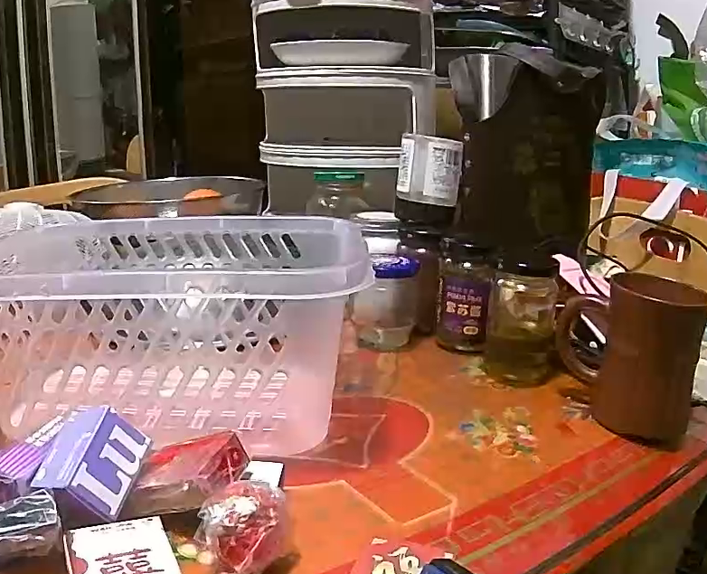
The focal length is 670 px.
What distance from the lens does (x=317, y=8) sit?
2.552ft

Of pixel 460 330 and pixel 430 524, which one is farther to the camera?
pixel 460 330

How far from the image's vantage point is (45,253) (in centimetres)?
53.6

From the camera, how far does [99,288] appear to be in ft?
1.228

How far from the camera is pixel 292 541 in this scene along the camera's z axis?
350mm

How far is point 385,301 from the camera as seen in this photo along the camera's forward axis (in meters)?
0.626

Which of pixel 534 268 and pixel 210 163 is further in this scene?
pixel 210 163

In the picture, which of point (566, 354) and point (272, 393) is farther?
point (566, 354)

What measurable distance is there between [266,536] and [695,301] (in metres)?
0.383

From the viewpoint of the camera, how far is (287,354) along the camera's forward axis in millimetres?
406

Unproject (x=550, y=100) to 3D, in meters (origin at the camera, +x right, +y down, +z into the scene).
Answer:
(0.216, -0.202, 0.686)

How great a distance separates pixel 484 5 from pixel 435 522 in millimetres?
1091

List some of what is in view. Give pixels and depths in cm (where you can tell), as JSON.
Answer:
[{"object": "red box", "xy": [193, 459], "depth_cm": 35.4}, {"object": "red patterned table", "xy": [483, 468], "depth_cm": 43.8}, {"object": "clear plastic basket", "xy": [160, 334]}, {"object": "brown mug", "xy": [645, 355], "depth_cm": 47.0}, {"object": "red card", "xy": [393, 567], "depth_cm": 33.4}, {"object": "red wrapped ball", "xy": [243, 527], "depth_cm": 30.1}]

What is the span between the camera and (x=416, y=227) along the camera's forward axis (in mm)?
675

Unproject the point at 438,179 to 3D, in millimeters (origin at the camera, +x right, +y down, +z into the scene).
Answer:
(89, -110, 681)

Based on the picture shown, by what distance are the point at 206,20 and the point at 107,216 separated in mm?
821

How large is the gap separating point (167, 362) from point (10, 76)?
1162mm

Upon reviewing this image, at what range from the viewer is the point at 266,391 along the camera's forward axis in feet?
1.361
